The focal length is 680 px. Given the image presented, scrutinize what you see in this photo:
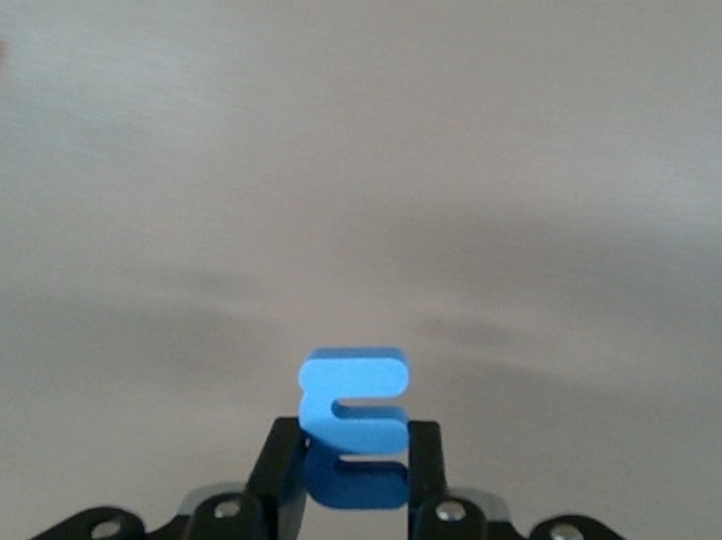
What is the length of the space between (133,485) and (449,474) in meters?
0.11

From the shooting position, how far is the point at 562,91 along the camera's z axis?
22.8cm

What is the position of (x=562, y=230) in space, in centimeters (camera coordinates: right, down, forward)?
(7.2, -1.4, 23.6)

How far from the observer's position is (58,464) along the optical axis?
0.25 metres

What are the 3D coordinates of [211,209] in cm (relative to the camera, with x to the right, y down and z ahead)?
(-5.1, -2.1, 23.5)

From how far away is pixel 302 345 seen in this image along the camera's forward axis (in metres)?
0.24

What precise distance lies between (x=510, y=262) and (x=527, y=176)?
3.1 cm

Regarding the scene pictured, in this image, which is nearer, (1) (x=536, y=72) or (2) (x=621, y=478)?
(1) (x=536, y=72)

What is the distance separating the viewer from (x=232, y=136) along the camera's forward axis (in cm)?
23.1

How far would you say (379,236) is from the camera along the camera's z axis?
0.24m

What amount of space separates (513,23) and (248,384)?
0.16 meters

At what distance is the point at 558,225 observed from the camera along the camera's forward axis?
0.775 ft

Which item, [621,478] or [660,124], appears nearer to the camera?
[660,124]

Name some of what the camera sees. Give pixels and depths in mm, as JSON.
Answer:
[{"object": "blue letter", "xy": [353, 413], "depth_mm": 150}]

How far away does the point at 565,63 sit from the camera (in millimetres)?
227

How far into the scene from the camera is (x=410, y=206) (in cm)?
23.5

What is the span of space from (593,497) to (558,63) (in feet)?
0.52
